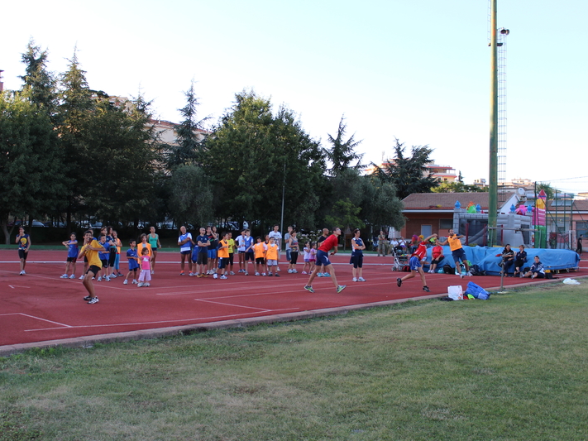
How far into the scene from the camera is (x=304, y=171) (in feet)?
154

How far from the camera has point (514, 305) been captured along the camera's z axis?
12564mm

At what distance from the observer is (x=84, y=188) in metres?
41.5

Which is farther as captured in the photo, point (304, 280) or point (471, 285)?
point (304, 280)

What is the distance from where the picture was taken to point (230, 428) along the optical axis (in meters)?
4.47

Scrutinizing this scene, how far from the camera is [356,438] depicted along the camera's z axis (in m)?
4.30

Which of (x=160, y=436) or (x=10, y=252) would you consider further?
(x=10, y=252)

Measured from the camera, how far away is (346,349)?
24.7ft

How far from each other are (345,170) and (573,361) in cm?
4797

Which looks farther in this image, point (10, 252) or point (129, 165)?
point (129, 165)

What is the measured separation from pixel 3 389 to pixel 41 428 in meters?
1.27

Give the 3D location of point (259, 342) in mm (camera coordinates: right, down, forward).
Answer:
(-506, 1768, 8044)

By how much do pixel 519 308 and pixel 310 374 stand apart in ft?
24.8

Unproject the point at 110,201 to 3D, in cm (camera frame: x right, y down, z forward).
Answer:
(-1353, -140, 4047)

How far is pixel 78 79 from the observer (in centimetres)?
4496

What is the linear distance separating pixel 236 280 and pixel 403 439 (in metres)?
14.5

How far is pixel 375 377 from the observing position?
606 cm

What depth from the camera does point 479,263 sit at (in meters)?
22.7

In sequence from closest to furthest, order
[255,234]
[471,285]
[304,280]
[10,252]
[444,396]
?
[444,396] → [471,285] → [304,280] → [10,252] → [255,234]

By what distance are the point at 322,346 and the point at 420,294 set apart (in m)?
7.62

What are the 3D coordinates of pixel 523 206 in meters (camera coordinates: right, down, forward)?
(13.92, -0.85, 34.06)

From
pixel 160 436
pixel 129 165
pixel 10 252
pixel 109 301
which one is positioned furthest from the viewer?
pixel 129 165

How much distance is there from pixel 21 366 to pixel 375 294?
992cm
